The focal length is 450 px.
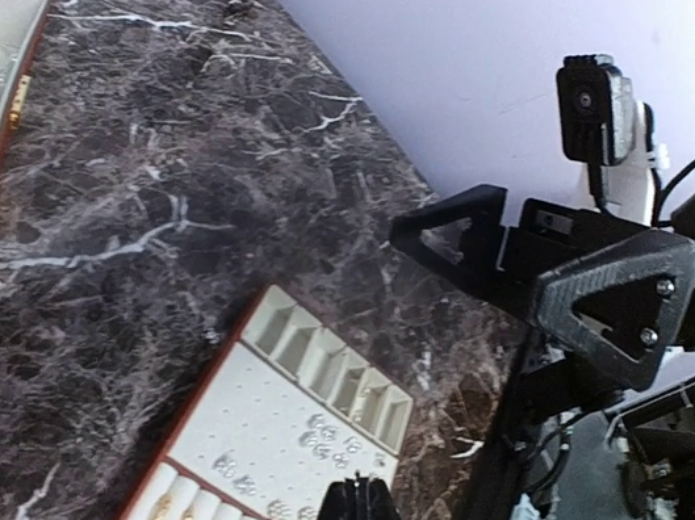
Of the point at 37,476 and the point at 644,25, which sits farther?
the point at 644,25

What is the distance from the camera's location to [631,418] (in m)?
0.663

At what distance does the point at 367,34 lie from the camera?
66.5 cm

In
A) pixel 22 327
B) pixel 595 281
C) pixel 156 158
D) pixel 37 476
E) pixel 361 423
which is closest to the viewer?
pixel 595 281

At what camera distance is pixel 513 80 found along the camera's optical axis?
0.586m

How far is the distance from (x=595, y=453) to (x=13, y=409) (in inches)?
28.87

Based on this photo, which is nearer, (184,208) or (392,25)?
(184,208)

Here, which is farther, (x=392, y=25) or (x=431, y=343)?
(x=392, y=25)

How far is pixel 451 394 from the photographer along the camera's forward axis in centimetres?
42.9

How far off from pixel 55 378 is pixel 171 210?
0.153 metres

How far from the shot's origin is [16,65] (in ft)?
0.671

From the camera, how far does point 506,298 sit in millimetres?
243

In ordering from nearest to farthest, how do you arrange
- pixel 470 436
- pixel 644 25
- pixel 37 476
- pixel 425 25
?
pixel 37 476, pixel 470 436, pixel 644 25, pixel 425 25

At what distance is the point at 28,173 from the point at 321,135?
1.071ft

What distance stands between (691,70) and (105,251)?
0.697m

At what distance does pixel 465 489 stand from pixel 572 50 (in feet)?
1.852

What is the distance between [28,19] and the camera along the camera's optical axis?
24.9 cm

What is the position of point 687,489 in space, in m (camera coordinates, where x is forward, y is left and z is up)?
(2.481, -2.632, -1.773)

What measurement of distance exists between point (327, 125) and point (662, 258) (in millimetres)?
440

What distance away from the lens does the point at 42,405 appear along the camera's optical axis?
0.635 ft

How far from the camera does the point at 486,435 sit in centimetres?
43.5

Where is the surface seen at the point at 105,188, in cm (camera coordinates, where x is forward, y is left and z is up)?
(28.4, 17.0, 5.0)

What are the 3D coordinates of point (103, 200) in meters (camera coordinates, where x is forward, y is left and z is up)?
(0.278, 0.168, 0.041)
